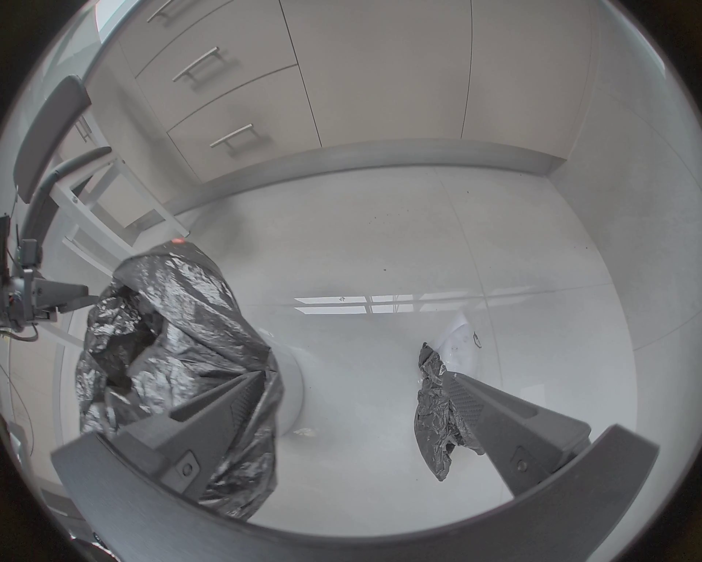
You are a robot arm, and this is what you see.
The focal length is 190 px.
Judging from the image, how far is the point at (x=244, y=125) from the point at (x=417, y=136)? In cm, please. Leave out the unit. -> 46.0
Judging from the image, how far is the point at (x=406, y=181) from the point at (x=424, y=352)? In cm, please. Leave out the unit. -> 45.8
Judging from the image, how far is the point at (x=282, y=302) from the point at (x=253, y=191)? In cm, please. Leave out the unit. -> 49.4
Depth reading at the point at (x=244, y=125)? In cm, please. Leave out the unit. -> 37.4
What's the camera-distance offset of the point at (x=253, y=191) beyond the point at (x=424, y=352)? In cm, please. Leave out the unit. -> 35.8
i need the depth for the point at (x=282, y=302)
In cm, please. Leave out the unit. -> 36.8
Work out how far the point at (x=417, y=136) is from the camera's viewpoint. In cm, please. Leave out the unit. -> 40.3
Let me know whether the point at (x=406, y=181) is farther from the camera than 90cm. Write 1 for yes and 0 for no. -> 0
